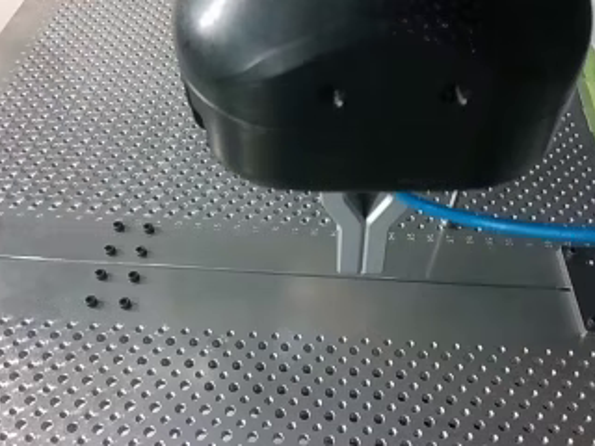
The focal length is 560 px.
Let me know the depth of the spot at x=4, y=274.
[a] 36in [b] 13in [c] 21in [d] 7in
c

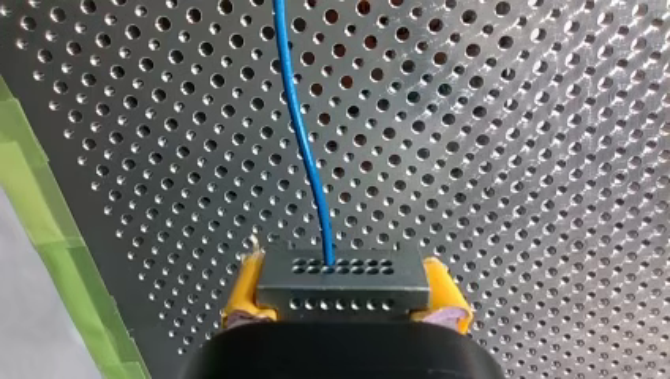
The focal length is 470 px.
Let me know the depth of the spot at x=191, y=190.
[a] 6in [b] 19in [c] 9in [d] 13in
d

